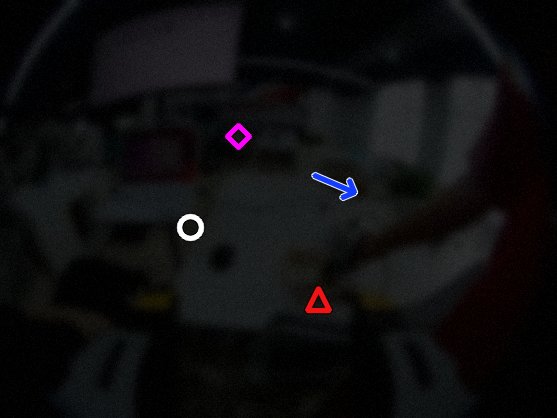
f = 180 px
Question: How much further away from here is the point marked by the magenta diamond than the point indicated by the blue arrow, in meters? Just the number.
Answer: 3.153

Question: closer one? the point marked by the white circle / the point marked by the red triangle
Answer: point marked by the red triangle

